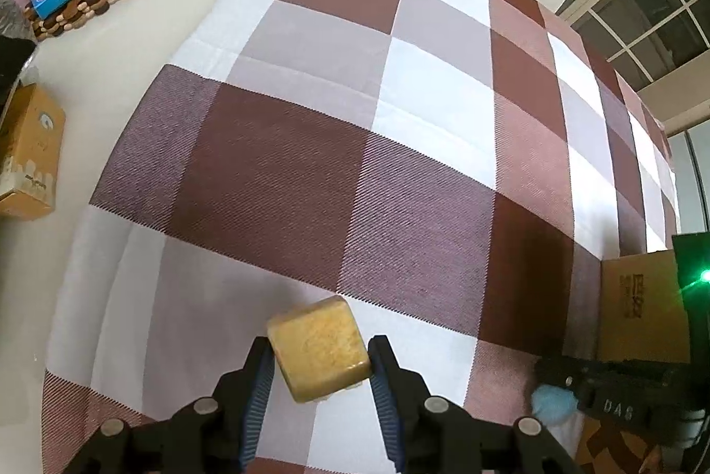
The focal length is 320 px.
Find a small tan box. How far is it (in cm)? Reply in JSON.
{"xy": [319, 349], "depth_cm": 11.0}
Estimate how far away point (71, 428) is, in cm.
14.7
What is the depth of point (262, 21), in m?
0.20
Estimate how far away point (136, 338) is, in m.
0.17
